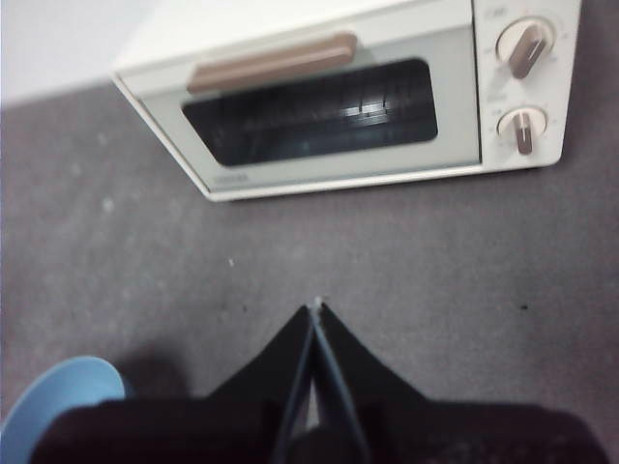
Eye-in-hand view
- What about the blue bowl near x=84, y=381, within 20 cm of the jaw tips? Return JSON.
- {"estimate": false}
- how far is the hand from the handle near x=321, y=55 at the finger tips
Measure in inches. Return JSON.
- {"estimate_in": 8.7}
